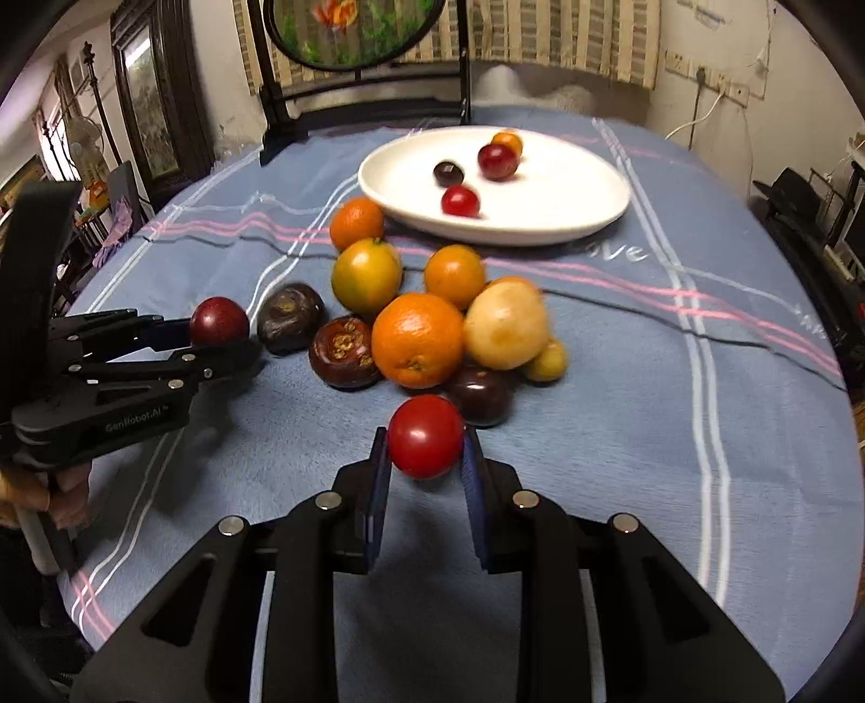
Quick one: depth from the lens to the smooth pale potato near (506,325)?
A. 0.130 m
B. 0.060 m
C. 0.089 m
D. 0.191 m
A.

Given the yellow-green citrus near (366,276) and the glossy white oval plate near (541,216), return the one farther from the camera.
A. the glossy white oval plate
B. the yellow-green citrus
A.

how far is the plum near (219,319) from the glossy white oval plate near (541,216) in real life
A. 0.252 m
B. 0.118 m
A.

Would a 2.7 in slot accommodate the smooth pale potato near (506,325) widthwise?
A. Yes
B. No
A.

